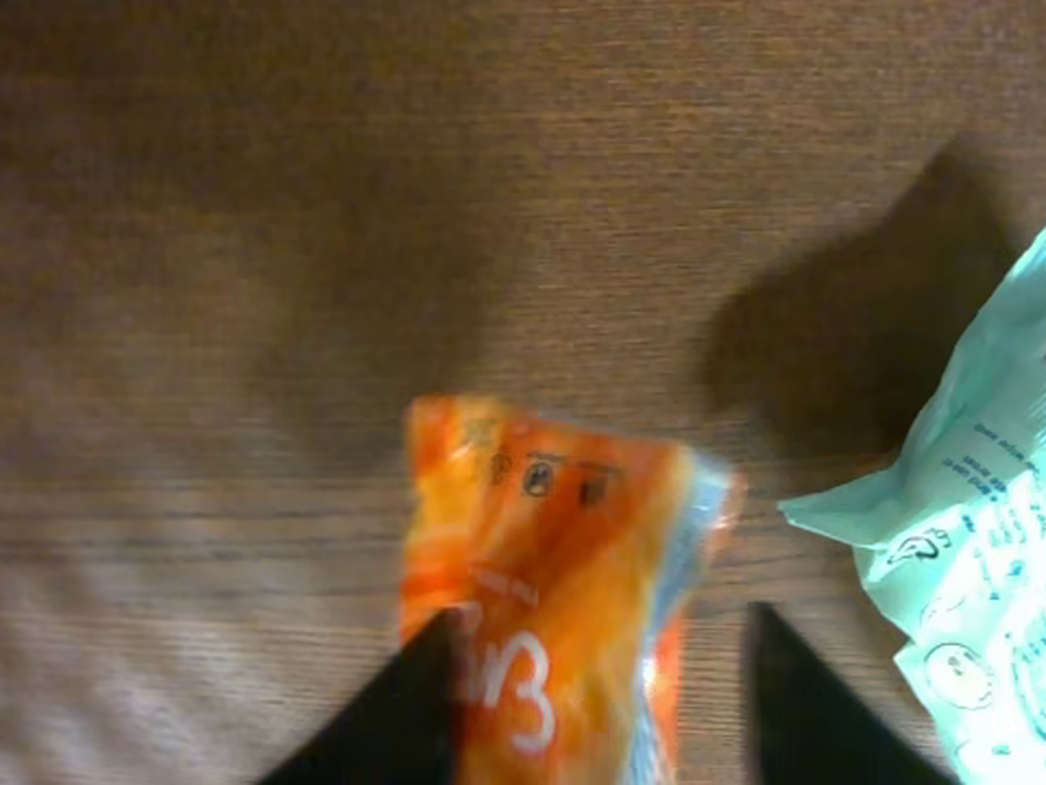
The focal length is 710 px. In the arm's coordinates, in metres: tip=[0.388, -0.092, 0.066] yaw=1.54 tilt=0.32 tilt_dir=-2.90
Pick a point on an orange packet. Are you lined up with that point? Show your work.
Orange packet: pixel (572, 520)
Spot straight below the gripper: (602, 644)
Gap right in the picture ≈ -0.004 m
Gap up in the picture ≈ 0.018 m
Picture right, in the arm's axes = (cos(yaw), sin(yaw)) = (cos(1.54), sin(1.54)) = (0.031, 1.000)
Picture up, in the arm's axes = (-sin(yaw), cos(yaw)) = (-1.000, 0.031)
Move = gap right × picture right + gap up × picture up = -0.004 × (0.031, 1.000) + 0.018 × (-1.000, 0.031) = (-0.018, -0.003) m
New position = tip + move = (0.388, -0.092) + (-0.018, -0.003) = (0.370, -0.095) m
Distance to move = √((-0.018)² + (-0.003)²) = 0.018 m
Lined up (within 0.02 m)? 0.018 < 0.02, so yes
